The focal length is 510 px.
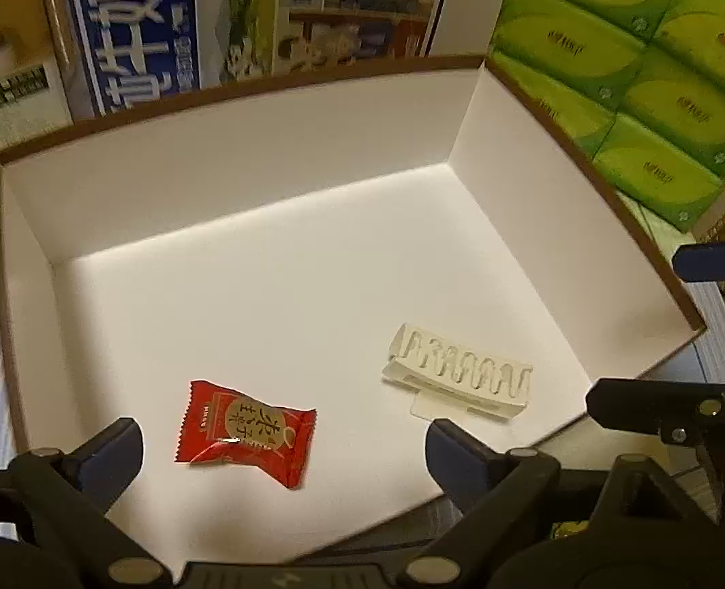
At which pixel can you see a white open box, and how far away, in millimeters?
(519, 156), 349 millimeters

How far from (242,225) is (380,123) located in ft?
0.408

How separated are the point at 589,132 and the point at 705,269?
0.277 metres

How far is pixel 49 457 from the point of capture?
8.7 centimetres

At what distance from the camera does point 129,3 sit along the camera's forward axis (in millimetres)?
286

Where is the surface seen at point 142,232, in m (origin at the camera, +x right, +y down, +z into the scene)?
(-0.152, -0.044, 0.328)

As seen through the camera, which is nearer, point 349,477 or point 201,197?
point 349,477

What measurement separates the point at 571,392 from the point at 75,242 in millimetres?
361

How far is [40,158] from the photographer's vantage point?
0.235m

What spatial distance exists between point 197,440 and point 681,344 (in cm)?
28.1

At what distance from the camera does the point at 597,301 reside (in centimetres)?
32.1

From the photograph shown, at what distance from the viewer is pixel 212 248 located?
0.343m

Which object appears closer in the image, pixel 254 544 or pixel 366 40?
pixel 254 544

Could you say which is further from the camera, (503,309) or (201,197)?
(503,309)

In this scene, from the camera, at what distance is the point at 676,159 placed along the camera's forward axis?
1.321 feet

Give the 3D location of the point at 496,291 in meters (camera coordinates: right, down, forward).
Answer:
(0.100, -0.003, 0.371)

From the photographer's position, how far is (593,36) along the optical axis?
35.7 centimetres

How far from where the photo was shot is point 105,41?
306 mm
